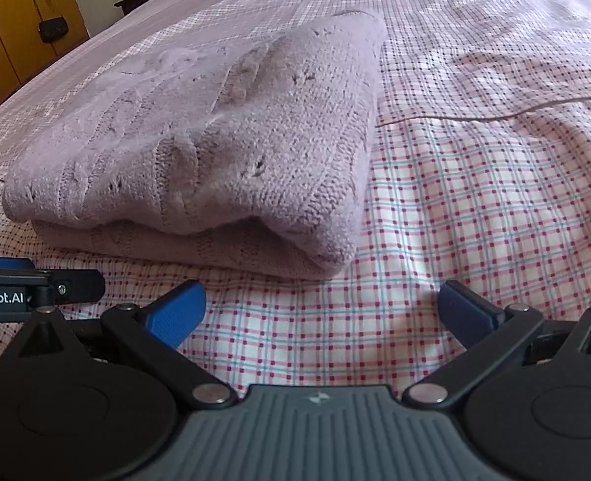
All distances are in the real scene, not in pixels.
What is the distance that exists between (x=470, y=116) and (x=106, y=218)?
0.215 meters

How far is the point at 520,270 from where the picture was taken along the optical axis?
136 mm

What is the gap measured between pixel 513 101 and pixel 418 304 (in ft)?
0.508

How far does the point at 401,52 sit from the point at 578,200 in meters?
0.216

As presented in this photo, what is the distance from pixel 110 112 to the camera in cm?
21.4

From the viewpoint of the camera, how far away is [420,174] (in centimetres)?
17.6

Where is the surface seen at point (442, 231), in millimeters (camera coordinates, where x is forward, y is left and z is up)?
(158, -66, 3)

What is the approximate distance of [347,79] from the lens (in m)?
0.153

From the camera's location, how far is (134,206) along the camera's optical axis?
16.3 centimetres

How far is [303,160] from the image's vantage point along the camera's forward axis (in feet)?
0.428

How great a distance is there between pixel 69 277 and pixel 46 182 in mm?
57

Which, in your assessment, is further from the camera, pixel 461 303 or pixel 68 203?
pixel 68 203

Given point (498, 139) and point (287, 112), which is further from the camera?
point (498, 139)

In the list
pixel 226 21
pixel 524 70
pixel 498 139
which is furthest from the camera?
pixel 226 21

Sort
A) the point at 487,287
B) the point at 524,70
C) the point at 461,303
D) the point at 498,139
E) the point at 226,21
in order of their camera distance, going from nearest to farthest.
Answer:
the point at 461,303 < the point at 487,287 < the point at 498,139 < the point at 524,70 < the point at 226,21

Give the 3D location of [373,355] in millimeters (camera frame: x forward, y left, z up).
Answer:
(148, -32, -49)

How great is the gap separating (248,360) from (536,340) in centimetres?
11.7

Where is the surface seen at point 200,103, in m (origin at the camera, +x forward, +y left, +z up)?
(0.197, 0.056, 0.078)

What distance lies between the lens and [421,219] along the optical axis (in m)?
0.163

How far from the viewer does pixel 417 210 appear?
0.546 feet

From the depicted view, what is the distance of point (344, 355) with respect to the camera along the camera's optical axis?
0.150m

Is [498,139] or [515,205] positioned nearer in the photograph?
[515,205]

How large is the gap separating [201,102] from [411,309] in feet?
0.522
